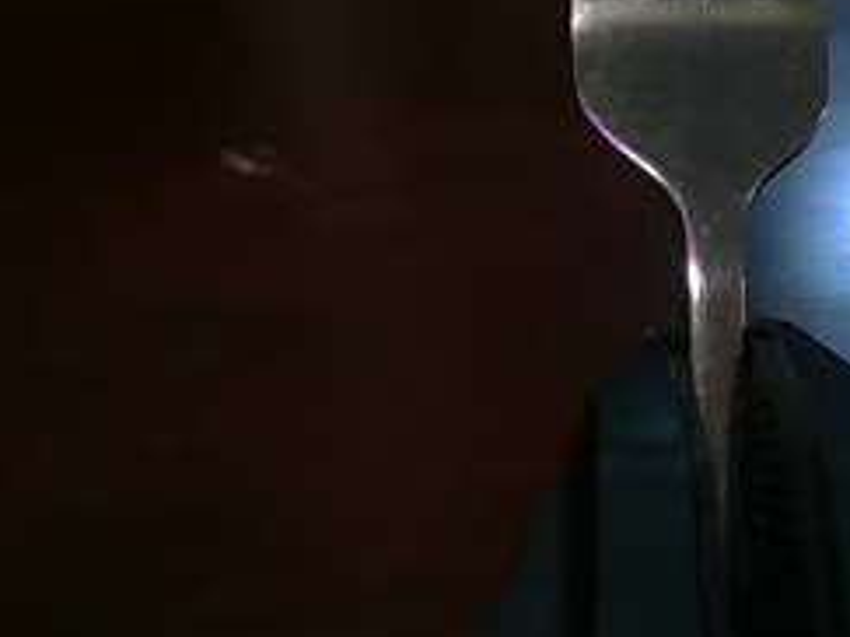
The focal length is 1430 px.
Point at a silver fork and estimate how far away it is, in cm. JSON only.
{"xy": [701, 78], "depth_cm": 12.4}
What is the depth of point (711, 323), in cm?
11.3
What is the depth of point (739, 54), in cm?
12.4
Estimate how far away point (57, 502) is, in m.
0.276
